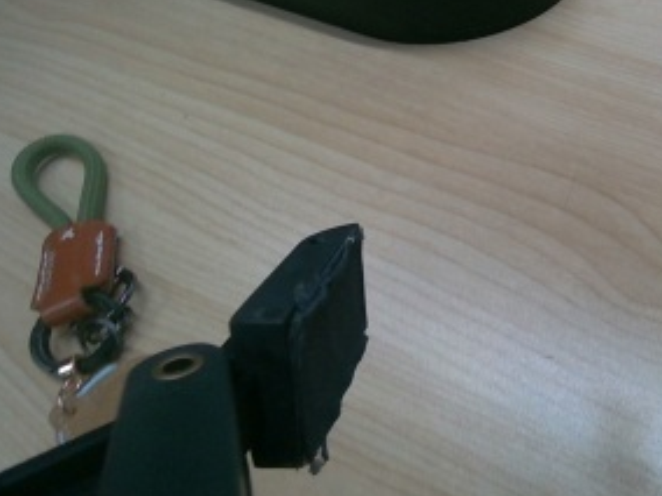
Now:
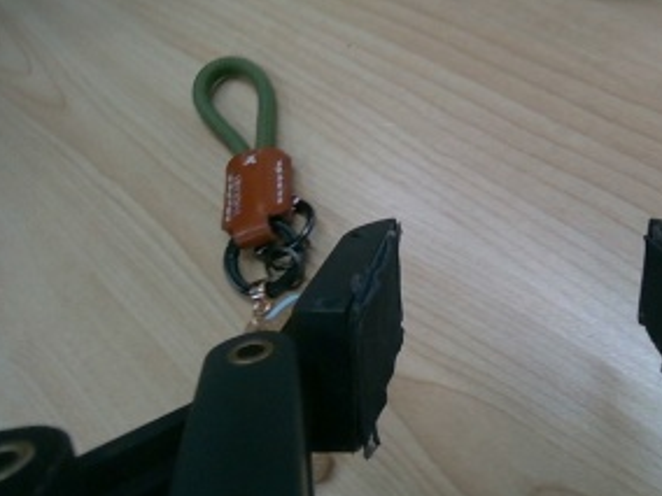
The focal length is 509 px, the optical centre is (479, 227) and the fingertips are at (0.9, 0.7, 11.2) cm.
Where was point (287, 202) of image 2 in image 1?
[106, 272]
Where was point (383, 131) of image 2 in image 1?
[216, 193]
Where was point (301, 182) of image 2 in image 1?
[127, 252]
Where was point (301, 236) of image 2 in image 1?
[119, 305]
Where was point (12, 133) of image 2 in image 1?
out of view
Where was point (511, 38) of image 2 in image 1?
[342, 96]
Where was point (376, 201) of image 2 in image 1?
[206, 262]
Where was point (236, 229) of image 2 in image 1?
[45, 306]
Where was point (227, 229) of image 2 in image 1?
[36, 307]
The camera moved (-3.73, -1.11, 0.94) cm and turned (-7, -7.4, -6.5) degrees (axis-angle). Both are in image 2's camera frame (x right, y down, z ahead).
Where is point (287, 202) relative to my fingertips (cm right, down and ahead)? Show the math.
Same point in image 1: (106, 272)
Lens distortion: small
Without the rotation = (106, 272) rotated by (7, 7.4, 6.5) degrees = (199, 173)
Shift in x = 199 − 287 = -88 px
Pixels from centre = 199 − 479 = -280 px
Depth = (focal length × move right − pixels from centre × move ahead) ÷ shift = (509 × (-3.73) − (-280) × 0.94) ÷ (-88) = (-1898.57 − (-263.2)) ÷ (-88) = -1635.37 ÷ (-88) = 18.6 cm
Right of the camera = (x − centre x) × depth ÷ focal length = (287 − 479) × 18.6 ÷ 509 = -7.0 cm
Down from the camera = (y − centre y) × depth ÷ focal length = (202 − 227) × 18.6 ÷ 509 = -0.9 cm
Offset = (right, down, depth) − fingertips = (-7.0, -0.9, 18.6) − (0.9, 0.7, 11.2) = (-7.9, -1.6, 7.4) cm
If I closed now, would that point be between the fingertips? no
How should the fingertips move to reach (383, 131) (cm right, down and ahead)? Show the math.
Same point in image 1: (216, 193)
Lens distortion: small
Without the rotation = (216, 193) rotated by (7, 7.4, 6.5) degrees = (299, 108)
Shift in x = 299 − 383 = -84 px
Pixels from centre = 299 − 479 = -180 px
Depth = (focal length × move right − pixels from centre × move ahead) ÷ shift = (509 × (-3.73) − (-180) × 0.94) ÷ (-84) = (-1898.57 − (-169.2)) ÷ (-84) = -1729.37 ÷ (-84) = 20.6 cm
Right of the camera = (x − centre x) × depth ÷ focal length = (383 − 479) × 20.6 ÷ 509 = -3.9 cm
Down from the camera = (y − centre y) × depth ÷ focal length = (131 − 227) × 20.6 ÷ 509 = -3.9 cm
Offset = (right, down, depth) − fingertips = (-3.9, -3.9, 20.6) − (0.9, 0.7, 11.2) = (-4.8, -4.6, 9.4) cm
If I closed now, would that point be between the fingertips? no
